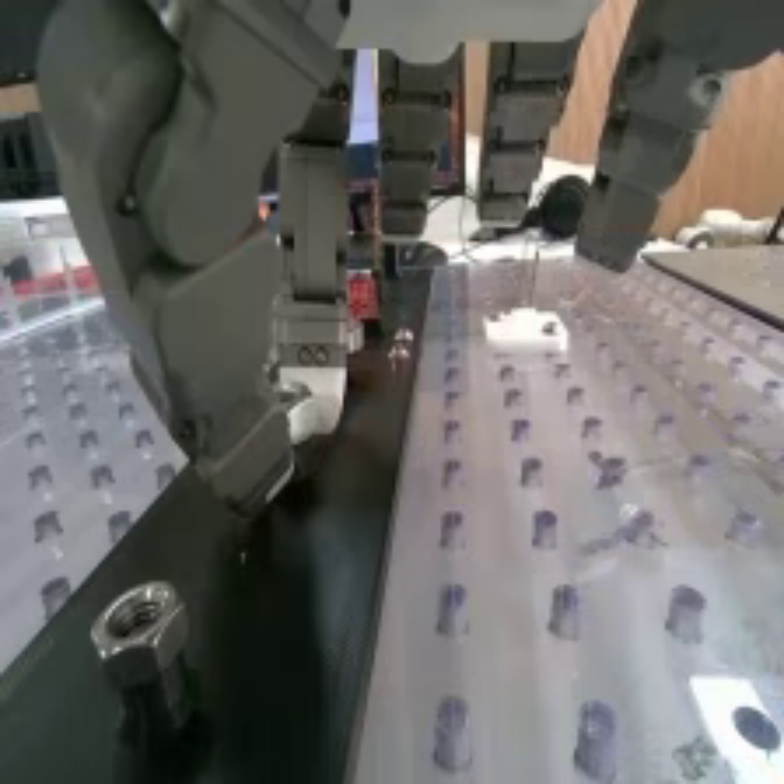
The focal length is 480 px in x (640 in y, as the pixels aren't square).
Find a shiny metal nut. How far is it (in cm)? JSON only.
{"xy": [141, 635], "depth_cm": 7.3}
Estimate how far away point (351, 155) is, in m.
1.069
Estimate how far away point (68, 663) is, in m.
0.090
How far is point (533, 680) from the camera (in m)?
0.088
